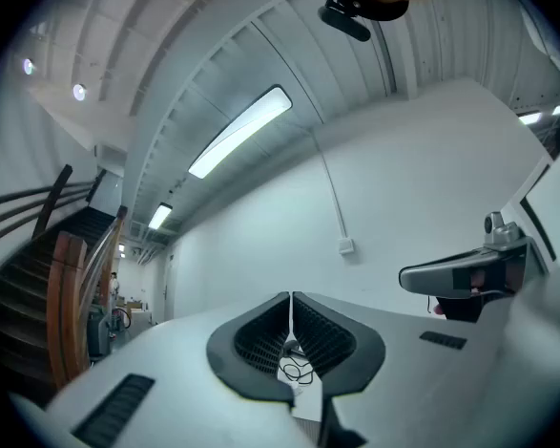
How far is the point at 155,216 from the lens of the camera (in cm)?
201.0

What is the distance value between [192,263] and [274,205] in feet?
5.54

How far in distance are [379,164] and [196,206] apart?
2.74 meters

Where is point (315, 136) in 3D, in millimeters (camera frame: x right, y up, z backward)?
(338, 864, -1250)

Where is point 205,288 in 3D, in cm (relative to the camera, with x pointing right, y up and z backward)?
(-92.4, -80.2, -160.9)

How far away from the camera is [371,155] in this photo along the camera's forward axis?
86.1 cm

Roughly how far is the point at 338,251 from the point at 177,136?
1865 millimetres

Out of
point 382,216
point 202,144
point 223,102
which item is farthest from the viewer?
point 202,144

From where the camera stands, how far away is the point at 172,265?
2.67 m

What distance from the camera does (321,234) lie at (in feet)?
3.07

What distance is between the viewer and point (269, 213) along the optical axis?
130.1cm

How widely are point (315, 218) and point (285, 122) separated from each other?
1.00 m

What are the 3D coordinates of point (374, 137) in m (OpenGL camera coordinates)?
(0.725, 0.676, -0.878)

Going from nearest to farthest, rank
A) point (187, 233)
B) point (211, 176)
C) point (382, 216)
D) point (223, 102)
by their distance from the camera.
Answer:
point (382, 216) < point (223, 102) < point (211, 176) < point (187, 233)

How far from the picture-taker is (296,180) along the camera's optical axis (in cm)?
122.4

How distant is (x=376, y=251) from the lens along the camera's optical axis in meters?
0.70

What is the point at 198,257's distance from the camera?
1933mm

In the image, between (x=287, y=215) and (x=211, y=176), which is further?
(x=211, y=176)

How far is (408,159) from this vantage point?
2.261ft

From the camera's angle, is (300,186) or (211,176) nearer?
(300,186)

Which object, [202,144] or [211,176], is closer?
[202,144]

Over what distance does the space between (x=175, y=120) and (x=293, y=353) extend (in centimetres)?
206.9

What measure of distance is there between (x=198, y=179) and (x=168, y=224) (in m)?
1.78
